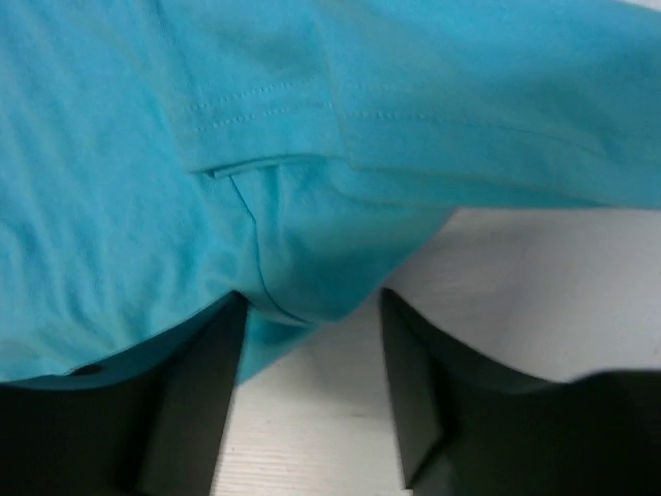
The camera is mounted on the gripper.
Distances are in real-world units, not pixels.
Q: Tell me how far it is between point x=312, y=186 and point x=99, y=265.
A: About 0.11 m
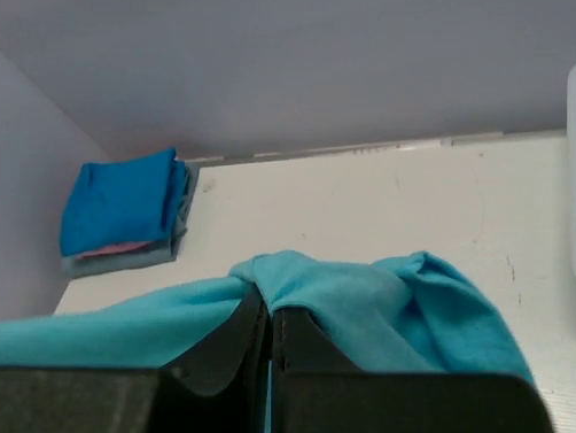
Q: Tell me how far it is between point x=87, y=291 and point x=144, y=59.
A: About 0.45 m
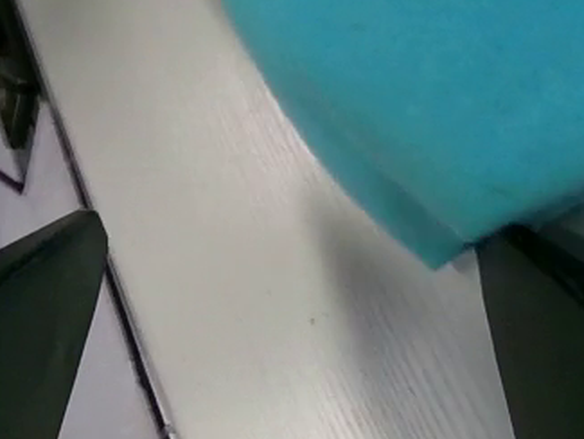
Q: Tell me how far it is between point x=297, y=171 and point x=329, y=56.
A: About 0.09 m
